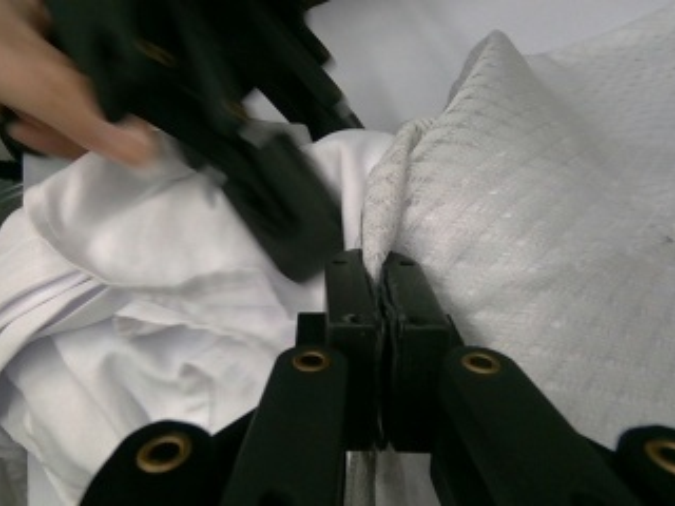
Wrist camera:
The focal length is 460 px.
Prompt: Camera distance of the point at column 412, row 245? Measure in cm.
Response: 13.7 centimeters

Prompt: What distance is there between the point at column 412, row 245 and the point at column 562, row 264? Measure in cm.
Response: 5.3 centimeters

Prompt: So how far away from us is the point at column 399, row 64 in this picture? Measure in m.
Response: 0.291 meters

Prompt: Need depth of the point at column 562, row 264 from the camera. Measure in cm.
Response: 15.1 centimeters

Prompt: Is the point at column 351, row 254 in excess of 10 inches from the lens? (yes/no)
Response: no

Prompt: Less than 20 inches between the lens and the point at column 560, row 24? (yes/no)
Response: yes

